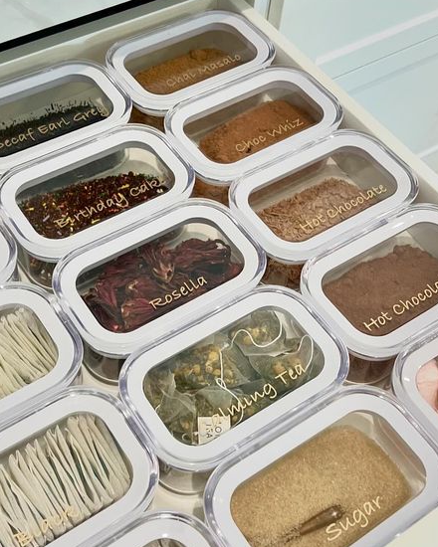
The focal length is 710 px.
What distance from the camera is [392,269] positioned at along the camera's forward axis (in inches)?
26.9

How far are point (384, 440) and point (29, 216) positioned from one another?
0.38 metres

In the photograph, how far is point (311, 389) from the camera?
0.58 metres

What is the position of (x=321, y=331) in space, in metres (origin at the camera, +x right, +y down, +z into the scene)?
(0.09, 0.05, 0.62)

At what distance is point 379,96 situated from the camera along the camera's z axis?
1119 mm

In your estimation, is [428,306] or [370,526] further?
[428,306]

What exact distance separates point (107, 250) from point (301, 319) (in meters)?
0.19

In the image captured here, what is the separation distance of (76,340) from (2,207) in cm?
16

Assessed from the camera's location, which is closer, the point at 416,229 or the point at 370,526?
the point at 370,526

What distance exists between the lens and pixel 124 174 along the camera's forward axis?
0.72m

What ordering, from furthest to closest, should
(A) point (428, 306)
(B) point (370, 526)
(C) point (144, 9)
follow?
(C) point (144, 9), (A) point (428, 306), (B) point (370, 526)

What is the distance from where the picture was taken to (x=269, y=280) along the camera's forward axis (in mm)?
688

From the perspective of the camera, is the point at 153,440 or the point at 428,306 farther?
the point at 428,306

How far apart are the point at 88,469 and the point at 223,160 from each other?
0.35 metres

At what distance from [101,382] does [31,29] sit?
34 centimetres

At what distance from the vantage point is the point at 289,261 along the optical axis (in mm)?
660

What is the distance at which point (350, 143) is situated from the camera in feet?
2.43

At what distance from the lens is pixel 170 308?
0.63 metres

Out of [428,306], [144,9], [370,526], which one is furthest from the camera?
[144,9]

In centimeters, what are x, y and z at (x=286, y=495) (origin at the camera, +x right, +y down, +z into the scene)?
(5, 17, 56)

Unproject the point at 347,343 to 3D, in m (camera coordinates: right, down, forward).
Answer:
(0.11, 0.06, 0.61)

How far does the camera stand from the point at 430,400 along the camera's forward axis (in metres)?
0.60

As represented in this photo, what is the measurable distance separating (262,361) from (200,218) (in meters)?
0.15
